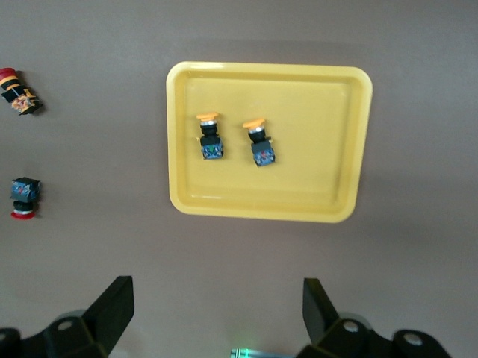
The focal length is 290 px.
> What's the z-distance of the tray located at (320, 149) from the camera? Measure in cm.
51.4 cm
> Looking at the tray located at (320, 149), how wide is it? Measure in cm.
33.1 cm
